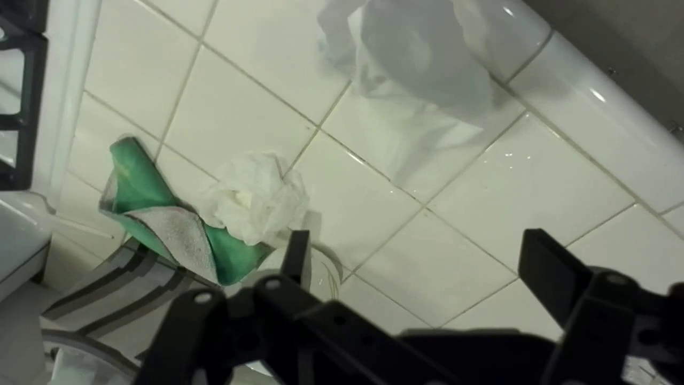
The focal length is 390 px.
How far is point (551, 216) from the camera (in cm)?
31.5
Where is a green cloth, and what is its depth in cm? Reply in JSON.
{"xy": [143, 191], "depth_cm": 39.4}
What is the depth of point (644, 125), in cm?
26.4
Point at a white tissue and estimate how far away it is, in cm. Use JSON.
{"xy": [255, 203], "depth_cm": 35.2}
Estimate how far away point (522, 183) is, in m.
0.31
